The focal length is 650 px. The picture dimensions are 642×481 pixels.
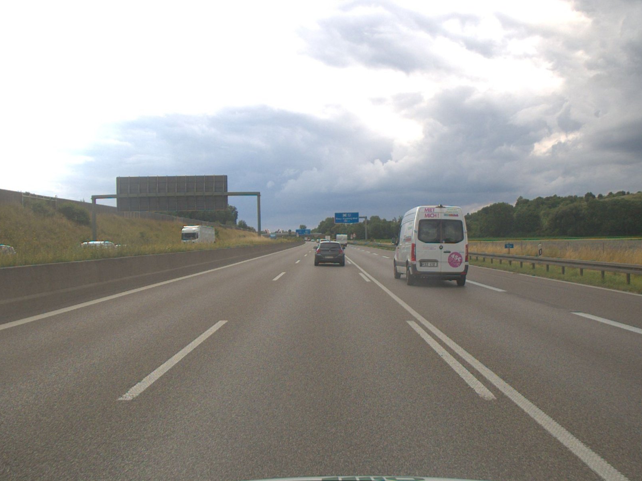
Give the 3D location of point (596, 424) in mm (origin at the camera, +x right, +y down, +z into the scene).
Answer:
(2321, 1476, 5406)

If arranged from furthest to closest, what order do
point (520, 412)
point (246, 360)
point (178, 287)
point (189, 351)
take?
point (178, 287) → point (189, 351) → point (246, 360) → point (520, 412)

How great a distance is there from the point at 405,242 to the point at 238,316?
11925mm

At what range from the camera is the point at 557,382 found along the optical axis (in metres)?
7.02

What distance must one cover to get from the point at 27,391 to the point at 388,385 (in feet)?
12.1

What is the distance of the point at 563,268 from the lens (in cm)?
3084

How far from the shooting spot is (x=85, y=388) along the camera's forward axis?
6717 mm

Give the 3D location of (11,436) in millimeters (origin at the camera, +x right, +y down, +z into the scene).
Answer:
(-2409, 1458, 5124)

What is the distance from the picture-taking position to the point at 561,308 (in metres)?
14.6

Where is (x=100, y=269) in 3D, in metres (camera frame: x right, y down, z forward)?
(-6.15, 0.78, 18.24)

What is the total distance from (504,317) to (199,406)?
854 cm

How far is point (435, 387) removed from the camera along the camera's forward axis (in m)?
6.68

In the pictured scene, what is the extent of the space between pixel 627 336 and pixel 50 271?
1213cm

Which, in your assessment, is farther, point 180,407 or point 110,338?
point 110,338

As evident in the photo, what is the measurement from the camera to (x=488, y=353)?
8699 mm

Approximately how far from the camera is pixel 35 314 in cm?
1332

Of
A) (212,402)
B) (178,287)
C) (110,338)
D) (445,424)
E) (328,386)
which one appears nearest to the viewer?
(445,424)

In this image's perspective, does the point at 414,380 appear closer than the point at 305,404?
No

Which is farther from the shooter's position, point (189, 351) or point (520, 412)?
point (189, 351)

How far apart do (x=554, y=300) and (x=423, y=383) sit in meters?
10.7

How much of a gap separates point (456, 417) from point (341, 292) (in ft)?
43.5

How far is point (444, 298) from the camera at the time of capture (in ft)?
56.0

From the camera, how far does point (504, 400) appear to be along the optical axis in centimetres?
623
